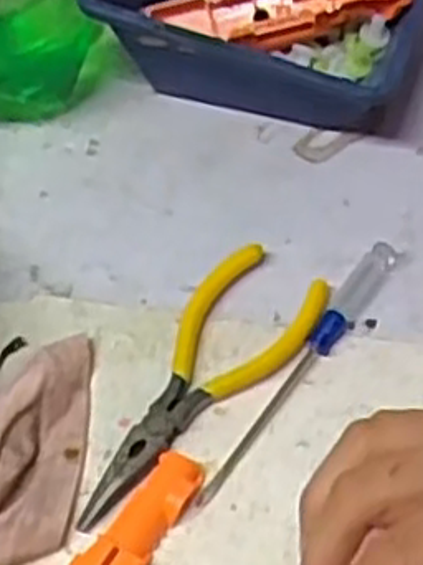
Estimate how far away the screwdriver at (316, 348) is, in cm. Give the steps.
Edges: (395, 249), (194, 503)
Actual size across the view ≈ 12.5 cm
Size in pixels = √((395 - 194)² + (503 - 249)²) = 324 px
Focal length ≈ 1060 px
Depth = focal length × actual size / size in pixels = 1060 × 12.5 / 324 = 40.9 cm
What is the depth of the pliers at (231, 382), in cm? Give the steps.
Edges: (262, 246), (84, 531)
Actual size across the view ≈ 13.0 cm
Size in pixels = √((262 - 84)² + (531 - 246)²) = 336 px
Depth = focal length × actual size / size in pixels = 1060 × 13.0 / 336 = 41.0 cm
